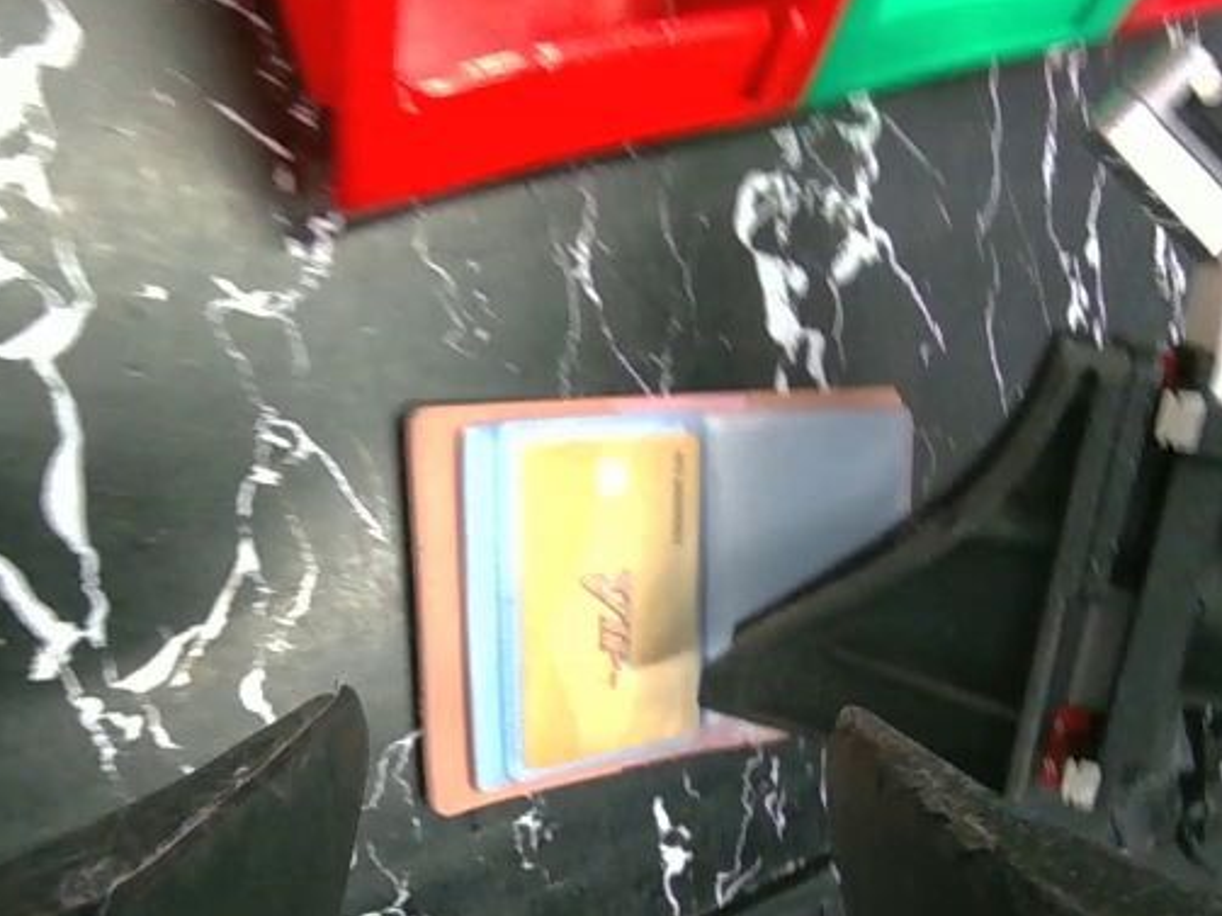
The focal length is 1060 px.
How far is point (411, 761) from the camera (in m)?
0.271
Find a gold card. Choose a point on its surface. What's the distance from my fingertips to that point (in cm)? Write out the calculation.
Where the fingertips would meet: at (586, 709), depth ≈ 14.9 cm
Gold card: at (611, 489), depth ≈ 27.3 cm
Ahead = object depth − fingertip depth = 27.3 − 14.9 = 12.4 cm
Right of the fingertips ≈ 0.4 cm
Down from the fingertips ≈ -4.2 cm
Straight-line distance = √(ahead² + right² + down²) = √(12.4² + 0.4² + (-4.2)²) = 13.1 cm
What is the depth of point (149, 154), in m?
0.216
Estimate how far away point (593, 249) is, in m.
0.271
